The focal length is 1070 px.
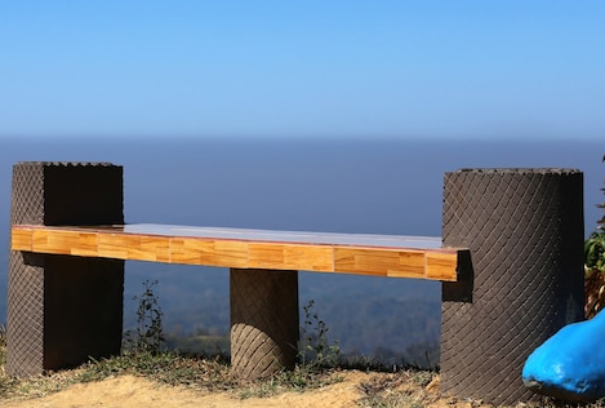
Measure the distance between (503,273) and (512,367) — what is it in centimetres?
61

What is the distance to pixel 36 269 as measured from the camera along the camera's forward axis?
8.88 metres

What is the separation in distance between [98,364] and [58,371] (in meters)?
0.39

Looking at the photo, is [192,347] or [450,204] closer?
[450,204]

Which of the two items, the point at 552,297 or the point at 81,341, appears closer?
the point at 552,297

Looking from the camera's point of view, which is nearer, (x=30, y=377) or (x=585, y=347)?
(x=585, y=347)

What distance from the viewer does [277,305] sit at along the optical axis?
807 cm

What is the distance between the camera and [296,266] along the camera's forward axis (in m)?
7.48

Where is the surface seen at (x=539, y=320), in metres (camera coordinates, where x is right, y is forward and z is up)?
(1.51, 6.85, -0.74)

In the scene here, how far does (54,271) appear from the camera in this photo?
889cm

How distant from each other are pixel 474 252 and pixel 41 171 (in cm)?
380

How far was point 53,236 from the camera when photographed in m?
8.63

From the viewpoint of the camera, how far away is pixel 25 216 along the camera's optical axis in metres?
8.94

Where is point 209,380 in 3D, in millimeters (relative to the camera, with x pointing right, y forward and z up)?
(-712, 8218, -1349)

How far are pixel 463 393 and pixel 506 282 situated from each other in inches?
31.4

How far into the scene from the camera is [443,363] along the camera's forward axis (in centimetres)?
711

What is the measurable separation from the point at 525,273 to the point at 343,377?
5.71 feet

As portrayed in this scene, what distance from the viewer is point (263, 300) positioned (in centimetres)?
804

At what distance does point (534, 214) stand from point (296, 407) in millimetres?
2086

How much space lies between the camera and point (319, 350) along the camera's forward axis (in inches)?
322

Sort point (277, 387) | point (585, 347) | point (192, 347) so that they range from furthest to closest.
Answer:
point (192, 347) > point (277, 387) > point (585, 347)

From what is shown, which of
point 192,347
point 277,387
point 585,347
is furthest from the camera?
point 192,347

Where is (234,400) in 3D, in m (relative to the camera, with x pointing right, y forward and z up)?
(-0.49, 7.66, -1.40)
